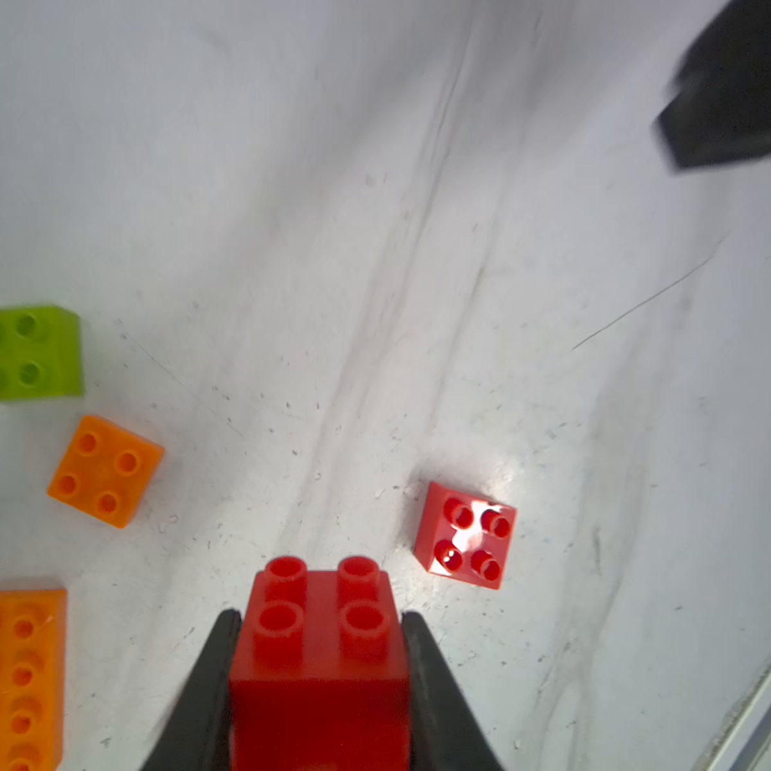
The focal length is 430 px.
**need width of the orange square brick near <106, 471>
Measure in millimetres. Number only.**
30

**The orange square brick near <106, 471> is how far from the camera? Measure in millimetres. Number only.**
159

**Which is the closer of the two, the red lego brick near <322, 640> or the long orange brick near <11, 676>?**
red lego brick

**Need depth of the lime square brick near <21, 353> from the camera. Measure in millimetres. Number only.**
146

